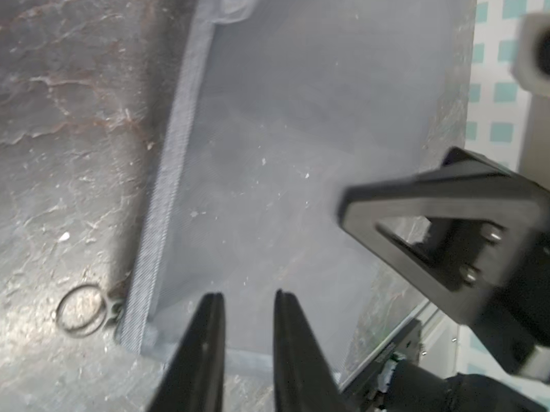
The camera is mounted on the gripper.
Can you tell how far point (371, 234) is from the camera? (Unit: centimetres)
16.7 centimeters
Need to know how much deeper point (451, 285) is than point (306, 322). (Unit: centimetres)
9.3 centimeters
At what distance from the camera does point (180, 63) appear? (Unit: centimetres)
17.9 centimeters
How far does point (264, 401) lie from the point of view of this shot? (Unit: centimetres)
28.9 centimeters
How far does the camera sit from point (492, 70)? (Unit: centimetres)
57.5 centimeters
Can you tell how far point (49, 119) is from the camera? (Unit: centimetres)
13.9 centimeters
